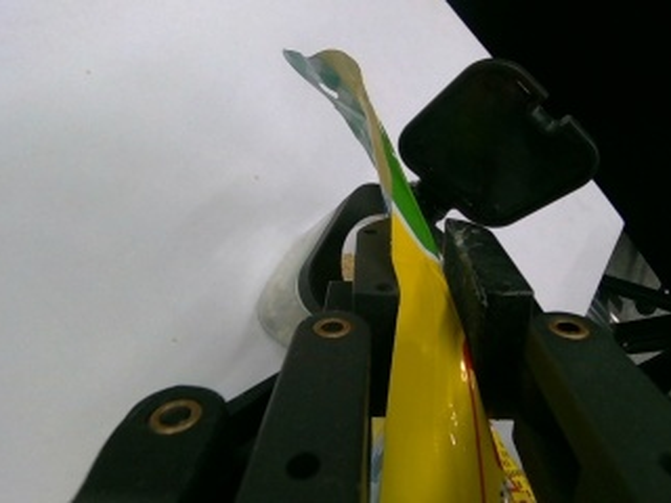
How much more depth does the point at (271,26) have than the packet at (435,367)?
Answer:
My estimate is 246 mm.
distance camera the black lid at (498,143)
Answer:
195 mm from the camera.
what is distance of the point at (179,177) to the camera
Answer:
The point at (179,177) sits about 269 mm away.
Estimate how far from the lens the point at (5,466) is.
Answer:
Its depth is about 202 mm.
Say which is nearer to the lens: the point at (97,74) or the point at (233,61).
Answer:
That would be the point at (97,74).
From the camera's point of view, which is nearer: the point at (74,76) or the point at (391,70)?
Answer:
The point at (74,76), it seems.
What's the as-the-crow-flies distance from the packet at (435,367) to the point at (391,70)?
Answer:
It's about 333 mm.
